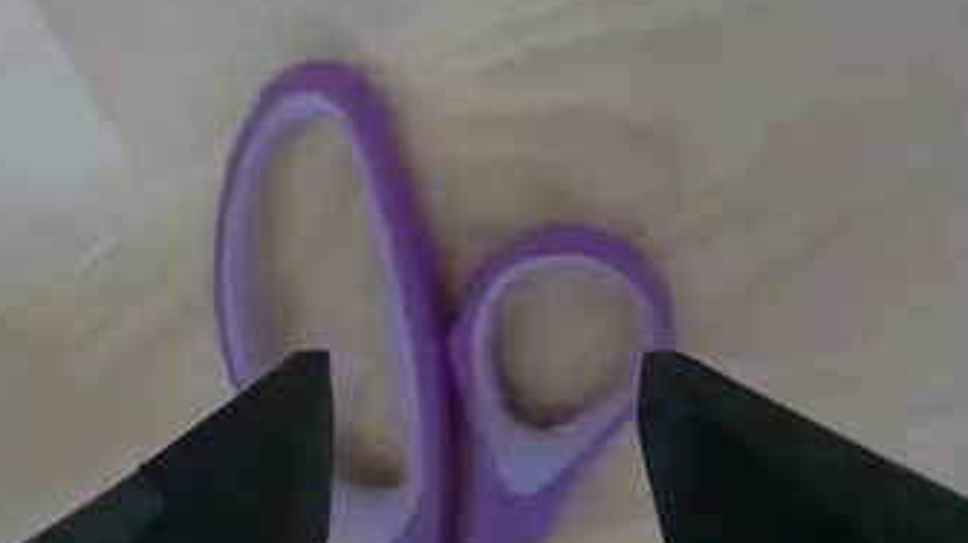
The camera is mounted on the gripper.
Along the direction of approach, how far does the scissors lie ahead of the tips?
~0.038 meters
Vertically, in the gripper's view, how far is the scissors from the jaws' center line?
down by 0.048 meters
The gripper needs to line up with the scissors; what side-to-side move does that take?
left by 0.004 meters
